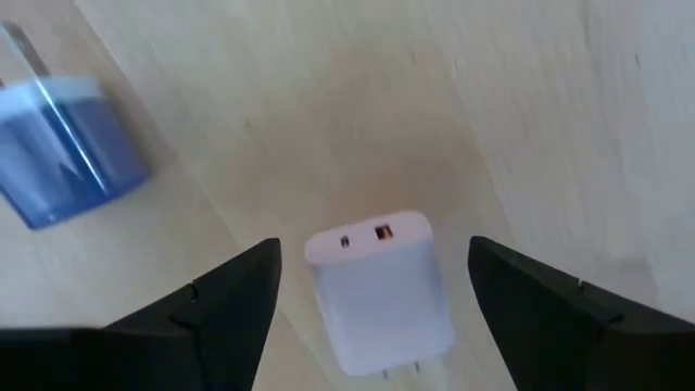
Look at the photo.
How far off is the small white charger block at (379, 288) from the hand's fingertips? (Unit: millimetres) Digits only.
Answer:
10
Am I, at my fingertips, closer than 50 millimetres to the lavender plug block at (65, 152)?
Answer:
no
